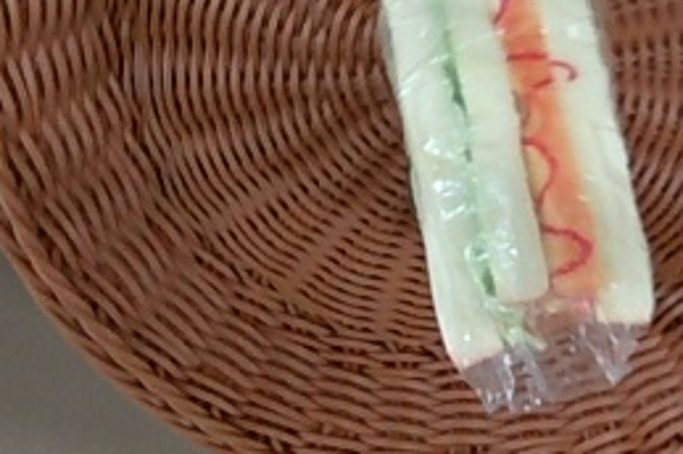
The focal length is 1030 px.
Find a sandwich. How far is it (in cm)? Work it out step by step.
Location: (502, 125)
Opposite edges: (402, 120), (611, 75)
Apparent size = sqrt((611 - 402)^2 + (120 - 75)^2) = 214 px
Actual size: about 5.0 cm
Depth = focal length * actual size / apparent size = 1030 * 5.0 / 214 = 24.1 cm
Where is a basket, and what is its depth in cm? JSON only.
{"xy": [175, 85], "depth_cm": 33.6}
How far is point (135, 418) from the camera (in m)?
0.400
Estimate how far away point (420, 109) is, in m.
0.241
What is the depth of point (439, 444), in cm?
34.7
